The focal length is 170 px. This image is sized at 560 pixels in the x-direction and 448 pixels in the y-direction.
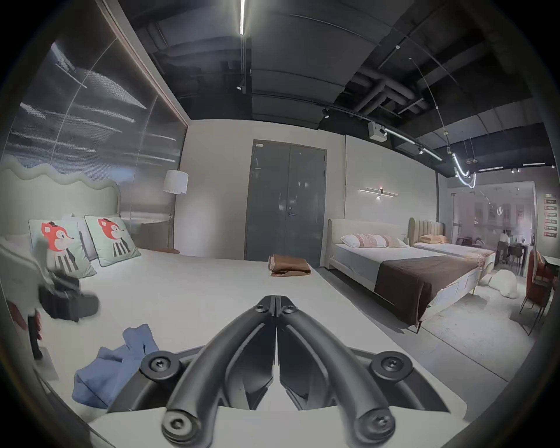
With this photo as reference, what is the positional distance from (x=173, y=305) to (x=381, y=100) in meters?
4.193

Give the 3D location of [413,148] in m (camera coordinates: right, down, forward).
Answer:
(3.418, -1.943, 3.038)

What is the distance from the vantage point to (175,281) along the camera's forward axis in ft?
2.490

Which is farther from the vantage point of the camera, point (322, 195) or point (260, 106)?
point (322, 195)

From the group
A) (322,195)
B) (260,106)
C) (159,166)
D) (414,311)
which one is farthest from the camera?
(322,195)

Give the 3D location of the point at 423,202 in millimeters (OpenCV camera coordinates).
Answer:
(3990, -620, 3440)

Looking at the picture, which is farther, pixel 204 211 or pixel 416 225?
pixel 416 225

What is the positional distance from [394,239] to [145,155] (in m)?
4.407

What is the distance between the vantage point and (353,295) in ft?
6.069

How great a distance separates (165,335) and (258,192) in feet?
8.976

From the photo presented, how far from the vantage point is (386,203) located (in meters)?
3.281

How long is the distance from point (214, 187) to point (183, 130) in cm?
138.5

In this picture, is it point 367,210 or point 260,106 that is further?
point 367,210

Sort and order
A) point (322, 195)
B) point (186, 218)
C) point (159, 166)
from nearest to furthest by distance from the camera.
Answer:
point (159, 166)
point (186, 218)
point (322, 195)

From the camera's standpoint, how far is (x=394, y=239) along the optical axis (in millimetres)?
2764

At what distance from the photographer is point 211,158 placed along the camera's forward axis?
9.085 feet

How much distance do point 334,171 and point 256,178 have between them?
1.537 metres

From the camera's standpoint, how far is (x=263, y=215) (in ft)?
9.718

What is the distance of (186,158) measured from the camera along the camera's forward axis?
2696mm

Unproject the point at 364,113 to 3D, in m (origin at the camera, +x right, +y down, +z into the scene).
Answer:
(1.924, -2.521, 2.901)

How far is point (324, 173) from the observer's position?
121.33 inches

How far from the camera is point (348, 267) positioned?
2.301 metres

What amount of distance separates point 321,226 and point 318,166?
1.169 metres
